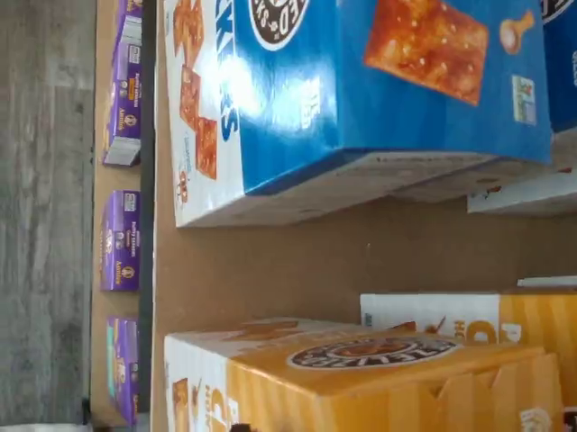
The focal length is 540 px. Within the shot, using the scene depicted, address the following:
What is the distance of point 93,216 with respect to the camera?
0.964 meters

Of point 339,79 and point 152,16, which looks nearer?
point 339,79

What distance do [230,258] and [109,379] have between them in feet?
2.093

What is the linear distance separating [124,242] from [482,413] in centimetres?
68.0

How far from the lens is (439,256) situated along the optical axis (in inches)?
15.98

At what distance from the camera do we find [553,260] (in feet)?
1.477

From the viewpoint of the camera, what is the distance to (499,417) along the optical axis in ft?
0.447

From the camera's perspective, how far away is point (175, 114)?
310 millimetres

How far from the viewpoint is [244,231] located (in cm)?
34.5

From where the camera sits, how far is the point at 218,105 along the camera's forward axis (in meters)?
0.232

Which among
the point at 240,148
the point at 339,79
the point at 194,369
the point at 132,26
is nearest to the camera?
the point at 339,79

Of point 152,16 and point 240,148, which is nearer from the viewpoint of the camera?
point 240,148

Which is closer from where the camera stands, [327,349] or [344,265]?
[327,349]

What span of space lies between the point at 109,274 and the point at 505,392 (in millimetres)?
709

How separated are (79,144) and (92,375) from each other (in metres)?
0.416

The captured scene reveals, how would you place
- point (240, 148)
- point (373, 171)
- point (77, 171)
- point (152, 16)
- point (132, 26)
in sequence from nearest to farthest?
point (373, 171) < point (240, 148) < point (152, 16) < point (132, 26) < point (77, 171)

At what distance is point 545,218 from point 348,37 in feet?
1.222

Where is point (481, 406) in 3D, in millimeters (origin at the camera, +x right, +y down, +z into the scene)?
(46, 44, 134)

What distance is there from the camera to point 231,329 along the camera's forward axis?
0.965ft

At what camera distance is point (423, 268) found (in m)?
0.399

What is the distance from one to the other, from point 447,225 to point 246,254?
16.3cm

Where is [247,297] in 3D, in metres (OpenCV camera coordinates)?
(-0.031, 0.045, 0.342)

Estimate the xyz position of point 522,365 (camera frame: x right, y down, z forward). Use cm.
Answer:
(5.9, 3.6, 14.2)
